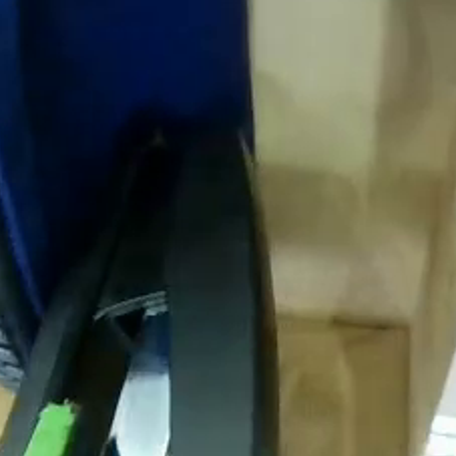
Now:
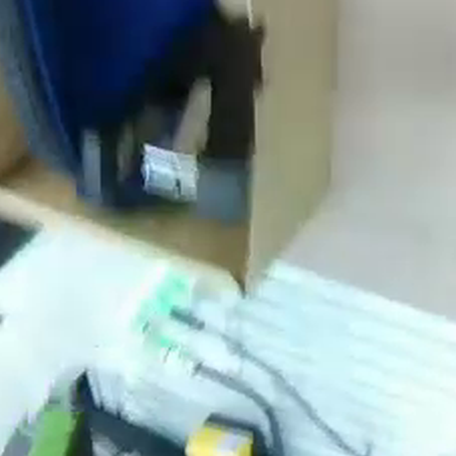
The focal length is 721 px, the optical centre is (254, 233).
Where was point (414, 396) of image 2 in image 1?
out of view
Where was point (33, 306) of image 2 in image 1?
out of view
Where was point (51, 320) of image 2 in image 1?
out of view
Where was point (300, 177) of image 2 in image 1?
[416, 327]
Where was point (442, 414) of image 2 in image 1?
out of view
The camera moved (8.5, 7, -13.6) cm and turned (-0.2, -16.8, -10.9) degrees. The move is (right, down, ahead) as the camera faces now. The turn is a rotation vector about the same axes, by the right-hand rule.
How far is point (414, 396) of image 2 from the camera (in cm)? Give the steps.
Same point in image 1: out of view, so can't triangulate
Depth ≈ 63.9 cm
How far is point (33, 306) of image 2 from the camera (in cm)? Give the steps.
Same point in image 1: out of view, so can't triangulate
Depth ≈ 58.9 cm
